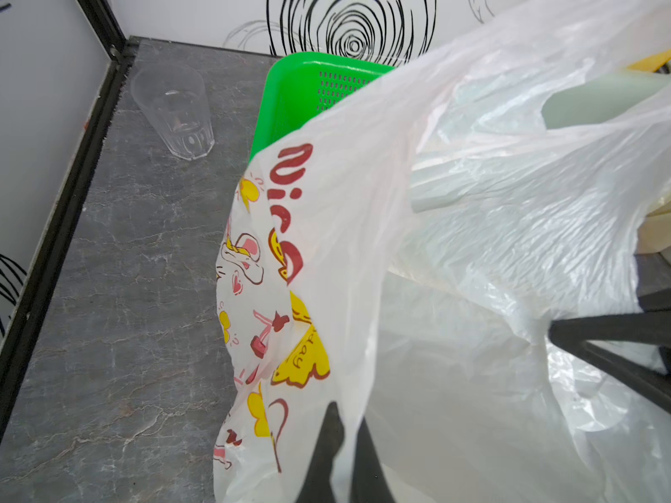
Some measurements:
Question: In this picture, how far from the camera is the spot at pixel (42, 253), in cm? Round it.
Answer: 39

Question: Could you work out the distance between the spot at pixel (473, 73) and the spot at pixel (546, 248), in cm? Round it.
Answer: 11

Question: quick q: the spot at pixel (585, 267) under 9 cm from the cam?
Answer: nope

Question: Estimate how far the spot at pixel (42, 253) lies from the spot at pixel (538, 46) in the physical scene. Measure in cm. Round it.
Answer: 56

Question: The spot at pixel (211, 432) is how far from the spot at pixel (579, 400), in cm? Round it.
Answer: 33

